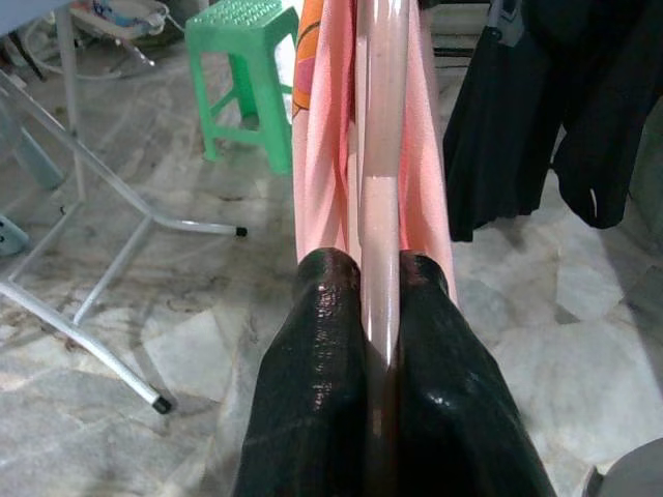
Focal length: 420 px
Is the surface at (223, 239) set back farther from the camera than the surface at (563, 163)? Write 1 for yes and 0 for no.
1
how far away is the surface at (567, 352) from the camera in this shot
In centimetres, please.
91.1 centimetres
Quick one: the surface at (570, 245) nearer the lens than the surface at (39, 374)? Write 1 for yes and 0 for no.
0
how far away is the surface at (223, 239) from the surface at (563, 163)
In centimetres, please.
82.8 centimetres
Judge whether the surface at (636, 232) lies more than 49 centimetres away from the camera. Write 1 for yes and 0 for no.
1
